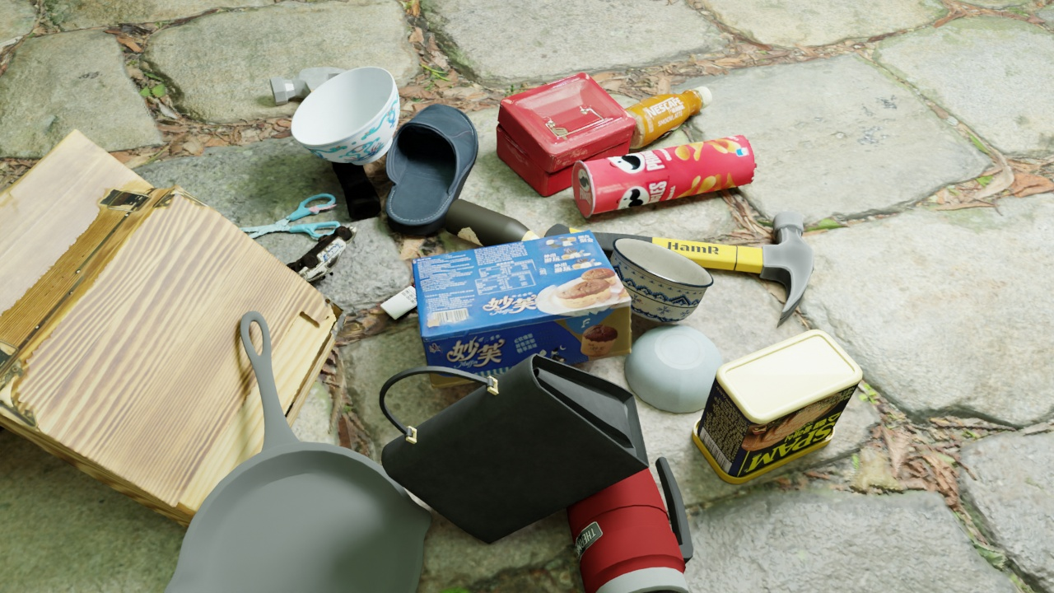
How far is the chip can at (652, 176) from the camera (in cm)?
98.6
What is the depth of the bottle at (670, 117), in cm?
109.3
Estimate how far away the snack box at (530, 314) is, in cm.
78.6
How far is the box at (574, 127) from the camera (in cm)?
103.4
